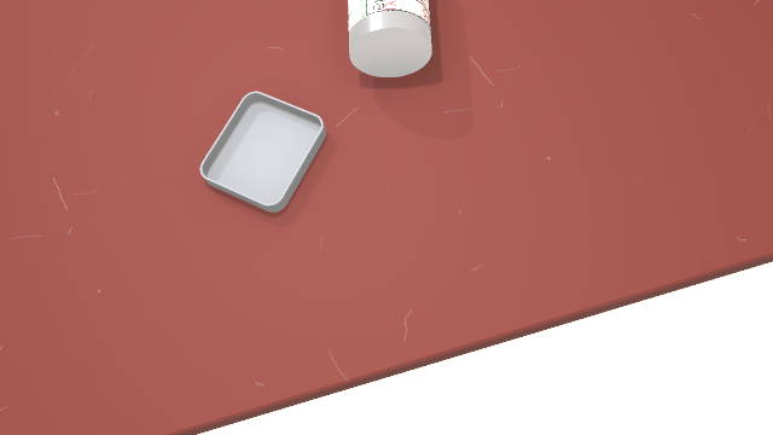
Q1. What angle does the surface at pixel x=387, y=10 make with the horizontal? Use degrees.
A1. 1°

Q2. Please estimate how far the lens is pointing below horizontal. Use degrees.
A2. 68°

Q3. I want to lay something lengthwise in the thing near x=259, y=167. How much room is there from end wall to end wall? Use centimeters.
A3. 7.9 centimetres

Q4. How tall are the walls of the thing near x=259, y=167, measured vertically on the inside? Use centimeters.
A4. 1.1 centimetres

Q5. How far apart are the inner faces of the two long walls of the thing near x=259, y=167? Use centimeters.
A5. 6.9 centimetres

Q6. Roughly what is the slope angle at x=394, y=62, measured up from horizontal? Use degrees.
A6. 90°

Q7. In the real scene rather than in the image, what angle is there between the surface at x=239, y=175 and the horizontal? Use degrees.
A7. 0°

